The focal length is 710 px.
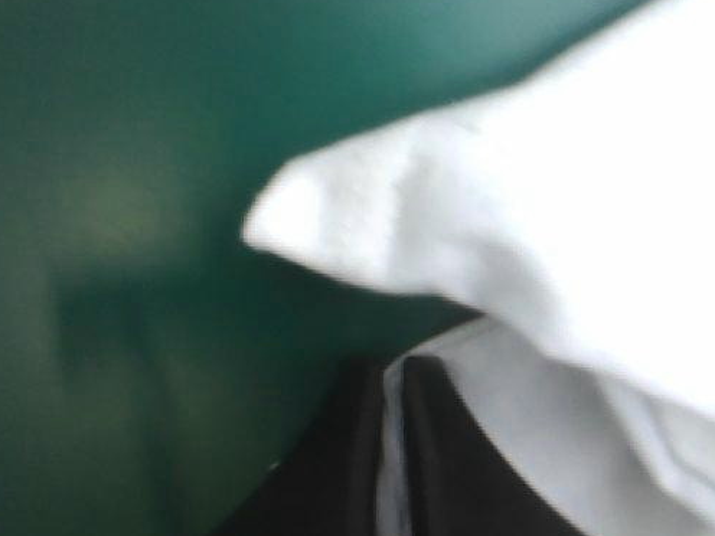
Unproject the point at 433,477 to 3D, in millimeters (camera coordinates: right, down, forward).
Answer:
(9, 24, 82)

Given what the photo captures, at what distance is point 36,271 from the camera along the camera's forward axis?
0.116m

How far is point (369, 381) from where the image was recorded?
106mm

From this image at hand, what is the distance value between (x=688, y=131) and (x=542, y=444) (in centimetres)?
5.3

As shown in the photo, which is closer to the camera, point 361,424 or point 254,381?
point 361,424

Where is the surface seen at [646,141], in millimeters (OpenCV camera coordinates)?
(37, -16, 89)

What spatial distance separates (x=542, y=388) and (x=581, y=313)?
3.0 centimetres

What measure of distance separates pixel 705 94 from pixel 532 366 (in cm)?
4.7

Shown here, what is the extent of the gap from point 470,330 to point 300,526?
0.050 metres

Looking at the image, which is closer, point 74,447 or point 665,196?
point 665,196

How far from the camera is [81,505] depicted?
0.422 ft

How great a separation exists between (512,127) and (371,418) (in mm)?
42

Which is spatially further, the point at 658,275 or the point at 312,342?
the point at 312,342

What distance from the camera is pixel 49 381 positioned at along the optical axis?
122mm

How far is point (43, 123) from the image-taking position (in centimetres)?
10.9

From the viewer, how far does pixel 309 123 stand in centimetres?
10.8

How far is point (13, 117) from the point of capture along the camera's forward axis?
0.109m

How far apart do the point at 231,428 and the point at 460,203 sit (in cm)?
6.0

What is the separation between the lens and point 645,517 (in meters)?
0.113

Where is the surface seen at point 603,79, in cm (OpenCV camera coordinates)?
(3.2, -2.4, 8.9)

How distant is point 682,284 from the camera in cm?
8.6
